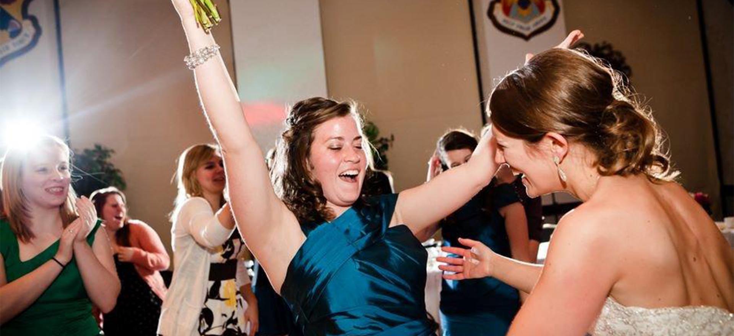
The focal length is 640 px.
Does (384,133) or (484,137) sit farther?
(384,133)

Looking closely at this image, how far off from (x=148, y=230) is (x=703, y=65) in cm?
663

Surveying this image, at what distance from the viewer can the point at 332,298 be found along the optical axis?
1575 mm

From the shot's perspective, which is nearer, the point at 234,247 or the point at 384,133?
the point at 234,247

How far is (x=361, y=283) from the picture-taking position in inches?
63.0

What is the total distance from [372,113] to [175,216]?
181 inches

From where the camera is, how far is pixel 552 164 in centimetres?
136

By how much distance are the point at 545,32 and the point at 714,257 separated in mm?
6343

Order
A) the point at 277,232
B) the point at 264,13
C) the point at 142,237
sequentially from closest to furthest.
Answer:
1. the point at 277,232
2. the point at 142,237
3. the point at 264,13

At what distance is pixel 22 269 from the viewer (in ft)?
7.56

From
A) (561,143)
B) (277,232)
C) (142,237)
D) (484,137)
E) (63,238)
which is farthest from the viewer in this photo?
(142,237)

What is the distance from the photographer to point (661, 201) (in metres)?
1.25

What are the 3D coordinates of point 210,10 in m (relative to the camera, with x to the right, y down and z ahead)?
(-0.34, -0.34, 1.38)

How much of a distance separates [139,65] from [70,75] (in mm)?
770

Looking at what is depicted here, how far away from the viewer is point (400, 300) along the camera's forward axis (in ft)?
5.35

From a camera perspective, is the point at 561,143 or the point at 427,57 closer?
the point at 561,143

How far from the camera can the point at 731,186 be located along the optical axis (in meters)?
7.12

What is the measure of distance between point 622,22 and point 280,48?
4048 mm

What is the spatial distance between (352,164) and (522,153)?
521 mm

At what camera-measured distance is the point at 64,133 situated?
7156 mm

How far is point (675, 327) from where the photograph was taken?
3.90 ft

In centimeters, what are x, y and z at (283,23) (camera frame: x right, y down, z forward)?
(-92, -160, 703)

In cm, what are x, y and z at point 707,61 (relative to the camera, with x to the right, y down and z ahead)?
(404, -126, 755)
